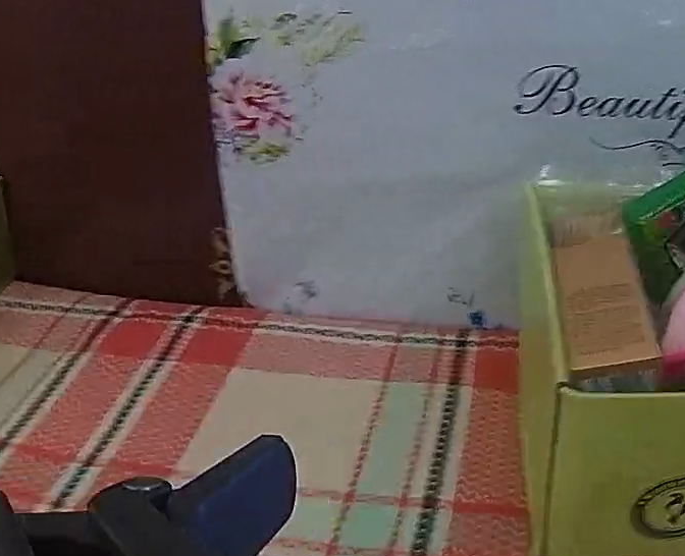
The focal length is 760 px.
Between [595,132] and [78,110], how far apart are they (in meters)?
0.286

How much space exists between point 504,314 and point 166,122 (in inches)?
8.42

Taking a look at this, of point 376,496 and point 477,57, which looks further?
point 477,57

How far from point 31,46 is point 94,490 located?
251 mm

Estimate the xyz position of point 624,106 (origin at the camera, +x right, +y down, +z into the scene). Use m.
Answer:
(0.135, -0.084, 0.344)

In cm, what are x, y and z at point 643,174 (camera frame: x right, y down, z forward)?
(15.0, -5.3, 35.8)

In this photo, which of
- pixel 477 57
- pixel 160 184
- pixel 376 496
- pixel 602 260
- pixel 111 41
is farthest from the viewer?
pixel 160 184

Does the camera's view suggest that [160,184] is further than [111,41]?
Yes

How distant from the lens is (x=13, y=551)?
83 millimetres

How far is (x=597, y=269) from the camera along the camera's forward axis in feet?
0.918

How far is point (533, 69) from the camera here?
34.4 cm

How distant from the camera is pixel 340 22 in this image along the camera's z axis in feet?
1.157

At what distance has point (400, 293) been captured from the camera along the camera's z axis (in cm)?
42.3

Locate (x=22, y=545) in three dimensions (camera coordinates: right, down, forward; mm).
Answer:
(-41, 32, 85)

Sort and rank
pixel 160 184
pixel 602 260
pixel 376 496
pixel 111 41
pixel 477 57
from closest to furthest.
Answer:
pixel 602 260, pixel 376 496, pixel 477 57, pixel 111 41, pixel 160 184

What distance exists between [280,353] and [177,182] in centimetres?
11.1

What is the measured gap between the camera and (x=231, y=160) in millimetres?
401

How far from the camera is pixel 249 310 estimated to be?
439 mm

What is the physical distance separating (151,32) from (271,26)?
0.229ft

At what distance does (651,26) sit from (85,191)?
0.328 m

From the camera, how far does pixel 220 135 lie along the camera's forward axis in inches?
15.56

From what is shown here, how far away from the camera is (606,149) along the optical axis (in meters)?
0.357
